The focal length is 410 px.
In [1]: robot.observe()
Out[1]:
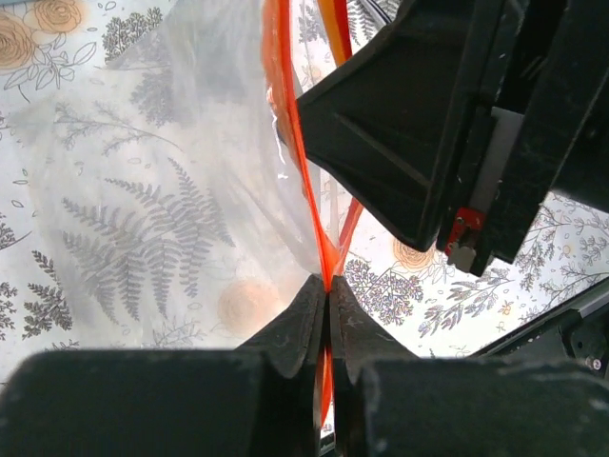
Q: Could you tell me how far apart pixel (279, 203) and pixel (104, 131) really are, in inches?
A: About 5 inches
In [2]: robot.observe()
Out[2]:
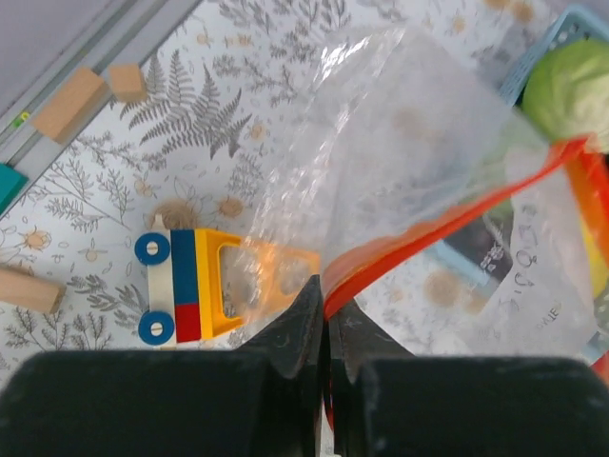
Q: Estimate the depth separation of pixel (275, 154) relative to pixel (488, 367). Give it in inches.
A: About 15 inches
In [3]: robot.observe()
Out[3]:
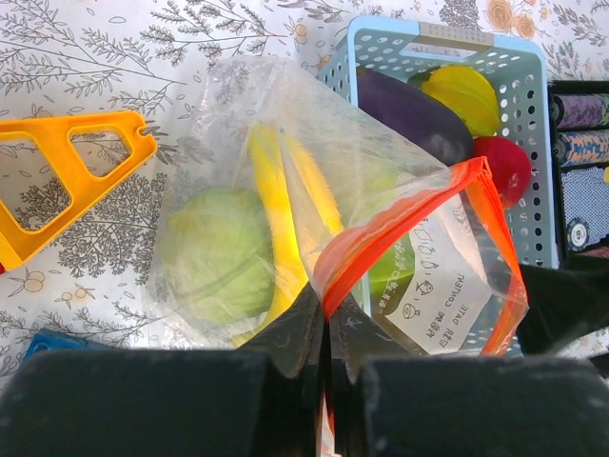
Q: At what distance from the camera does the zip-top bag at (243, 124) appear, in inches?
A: About 13 inches
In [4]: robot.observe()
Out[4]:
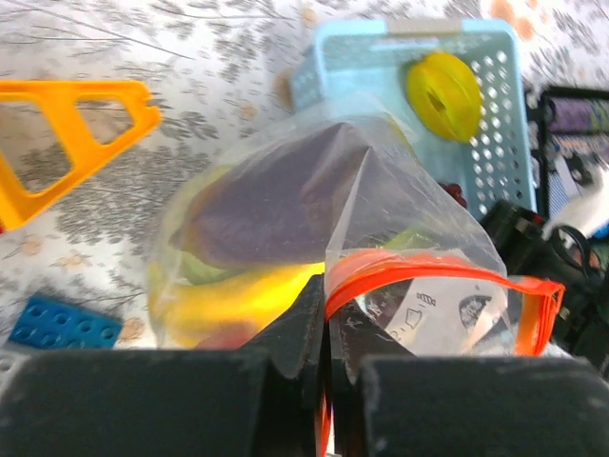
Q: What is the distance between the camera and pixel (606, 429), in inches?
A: About 1 inch
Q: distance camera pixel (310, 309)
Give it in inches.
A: About 4 inches
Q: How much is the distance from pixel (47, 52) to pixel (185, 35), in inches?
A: About 4 inches
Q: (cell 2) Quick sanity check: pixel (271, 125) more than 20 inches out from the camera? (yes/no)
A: No
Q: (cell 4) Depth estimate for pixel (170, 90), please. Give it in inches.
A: About 13 inches
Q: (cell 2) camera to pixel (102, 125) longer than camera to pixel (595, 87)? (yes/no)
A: Yes
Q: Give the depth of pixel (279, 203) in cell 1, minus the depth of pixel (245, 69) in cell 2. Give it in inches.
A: -4 inches
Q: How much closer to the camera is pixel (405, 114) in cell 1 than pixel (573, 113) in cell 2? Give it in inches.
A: 8 inches
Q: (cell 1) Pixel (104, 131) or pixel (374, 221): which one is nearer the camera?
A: Pixel (104, 131)
